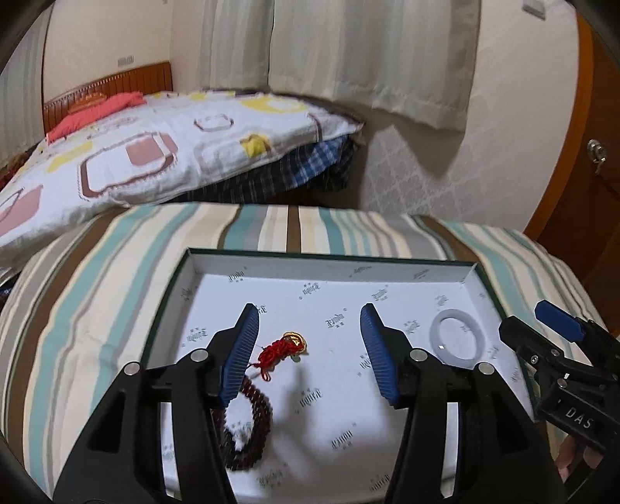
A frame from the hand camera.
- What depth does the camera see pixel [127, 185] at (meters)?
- The z-distance from the camera to pixel [127, 185] is 0.367m.
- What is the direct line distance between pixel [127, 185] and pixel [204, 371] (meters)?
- The 3D distance between pixel [127, 185] and pixel [204, 371] comes to 0.481m.
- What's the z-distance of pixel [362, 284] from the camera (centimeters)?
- In this image, the depth of pixel [362, 284] is roughly 24.6cm.
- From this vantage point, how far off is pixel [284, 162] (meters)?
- The distance between the lens and pixel [284, 162] is 0.673m.
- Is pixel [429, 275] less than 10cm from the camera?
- no
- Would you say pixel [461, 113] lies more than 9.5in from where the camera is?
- yes
